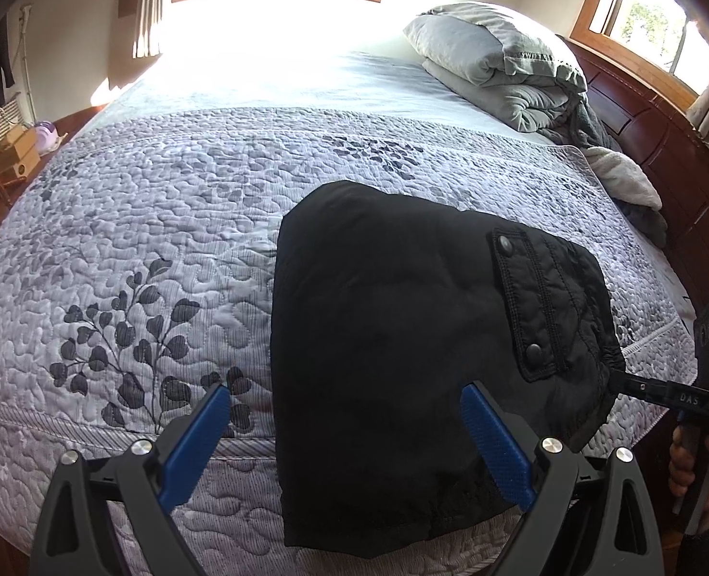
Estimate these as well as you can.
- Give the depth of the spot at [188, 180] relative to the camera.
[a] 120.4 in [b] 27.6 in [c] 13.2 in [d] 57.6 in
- [c] 13.2 in
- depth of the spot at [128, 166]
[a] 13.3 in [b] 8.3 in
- [a] 13.3 in
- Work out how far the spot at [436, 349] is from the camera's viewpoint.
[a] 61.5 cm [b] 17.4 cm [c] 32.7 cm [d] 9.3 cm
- [b] 17.4 cm
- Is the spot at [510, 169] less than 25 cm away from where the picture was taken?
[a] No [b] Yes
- [a] No
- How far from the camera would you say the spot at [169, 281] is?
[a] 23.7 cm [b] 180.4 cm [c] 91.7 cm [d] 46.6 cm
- [a] 23.7 cm
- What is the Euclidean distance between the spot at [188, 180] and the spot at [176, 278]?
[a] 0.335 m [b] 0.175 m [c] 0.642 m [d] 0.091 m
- [b] 0.175 m
